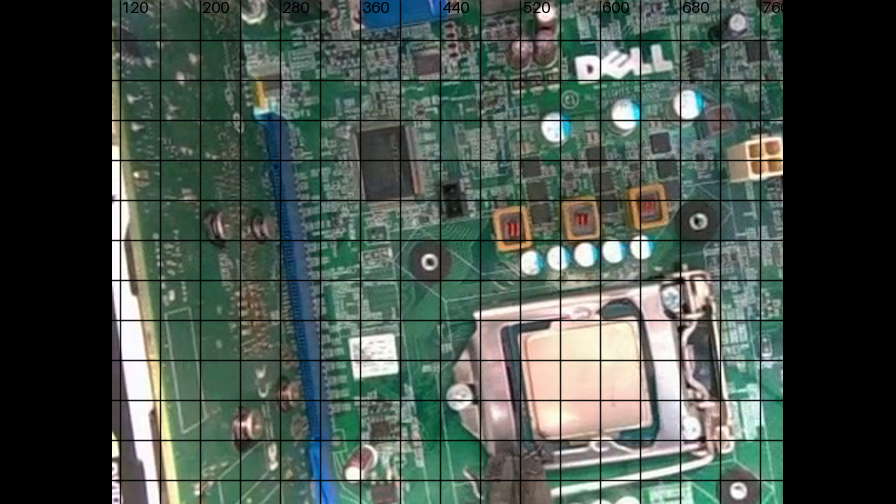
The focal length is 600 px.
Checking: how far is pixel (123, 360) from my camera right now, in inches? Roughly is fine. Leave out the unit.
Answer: 4
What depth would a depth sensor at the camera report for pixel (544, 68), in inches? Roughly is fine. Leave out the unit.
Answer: 6
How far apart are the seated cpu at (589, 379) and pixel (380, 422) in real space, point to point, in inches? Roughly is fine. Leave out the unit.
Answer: 2
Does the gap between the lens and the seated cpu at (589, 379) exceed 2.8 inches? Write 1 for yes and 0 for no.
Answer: 1
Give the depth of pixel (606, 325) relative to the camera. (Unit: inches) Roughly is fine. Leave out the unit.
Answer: 6
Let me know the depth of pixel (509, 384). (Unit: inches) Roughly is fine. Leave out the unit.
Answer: 6
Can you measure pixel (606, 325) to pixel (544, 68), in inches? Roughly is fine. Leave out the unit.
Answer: 3
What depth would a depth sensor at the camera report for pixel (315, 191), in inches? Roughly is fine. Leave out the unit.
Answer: 7
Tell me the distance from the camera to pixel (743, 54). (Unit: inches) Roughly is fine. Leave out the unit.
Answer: 6
